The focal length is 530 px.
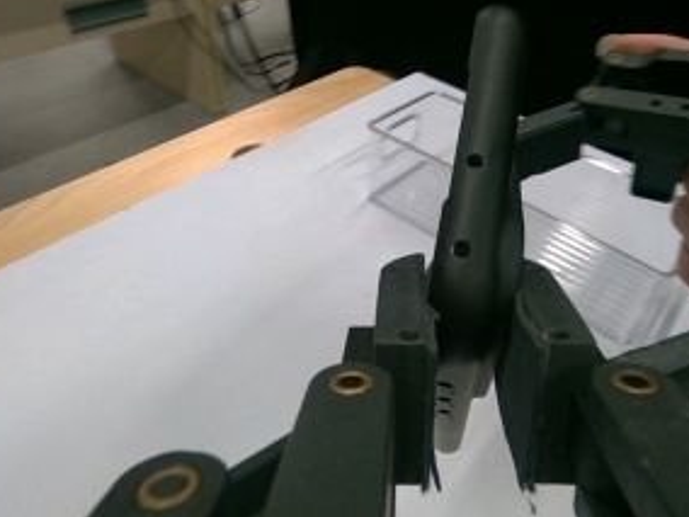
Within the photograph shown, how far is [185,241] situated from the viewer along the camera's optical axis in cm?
42.8

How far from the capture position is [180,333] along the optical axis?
0.361 metres

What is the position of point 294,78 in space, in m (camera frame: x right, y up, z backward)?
(-0.140, 0.525, -1.574)

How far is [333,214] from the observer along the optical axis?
18.02 inches

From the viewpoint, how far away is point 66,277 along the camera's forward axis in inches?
15.66

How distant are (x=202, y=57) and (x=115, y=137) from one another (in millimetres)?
363

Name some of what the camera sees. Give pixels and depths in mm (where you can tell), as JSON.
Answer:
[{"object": "tray", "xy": [571, 234]}, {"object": "case", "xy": [418, 190], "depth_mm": 479}]

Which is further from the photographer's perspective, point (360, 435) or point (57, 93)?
point (57, 93)

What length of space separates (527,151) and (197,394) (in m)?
0.240

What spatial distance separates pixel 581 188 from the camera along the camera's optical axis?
49.7 cm

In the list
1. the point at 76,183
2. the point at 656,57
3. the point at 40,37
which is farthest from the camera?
the point at 40,37

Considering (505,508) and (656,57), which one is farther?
(505,508)

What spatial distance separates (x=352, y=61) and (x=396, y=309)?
1490 millimetres

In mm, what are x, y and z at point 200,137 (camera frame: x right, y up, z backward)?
(-150, 128, -578)

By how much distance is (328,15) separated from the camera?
139.5cm

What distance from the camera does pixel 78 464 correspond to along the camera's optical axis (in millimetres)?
296

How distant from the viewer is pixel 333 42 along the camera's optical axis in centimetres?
144.0

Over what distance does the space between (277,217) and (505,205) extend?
373 millimetres
